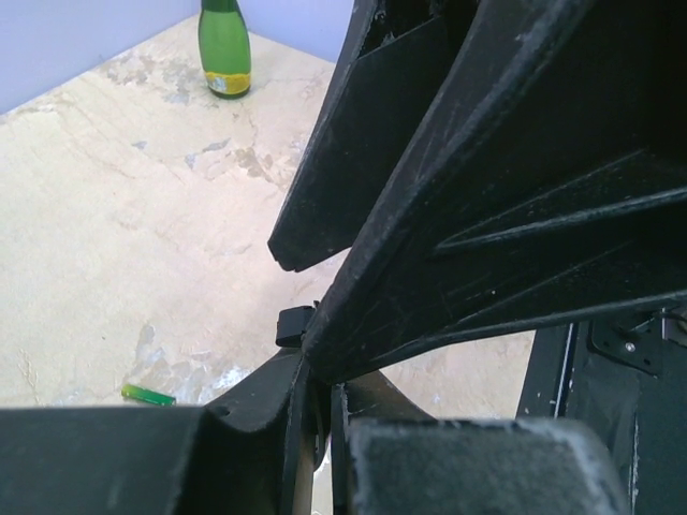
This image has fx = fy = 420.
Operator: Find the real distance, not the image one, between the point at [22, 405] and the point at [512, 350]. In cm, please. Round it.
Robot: 43 centimeters
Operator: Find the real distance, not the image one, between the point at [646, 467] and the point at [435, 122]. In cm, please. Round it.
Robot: 42 centimeters
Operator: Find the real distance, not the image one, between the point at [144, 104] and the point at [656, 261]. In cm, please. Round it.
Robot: 64 centimeters
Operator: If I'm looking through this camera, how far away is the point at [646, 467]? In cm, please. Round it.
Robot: 35 centimeters
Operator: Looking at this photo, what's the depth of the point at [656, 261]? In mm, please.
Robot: 80 millimeters
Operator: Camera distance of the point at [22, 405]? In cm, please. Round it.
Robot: 33 centimeters
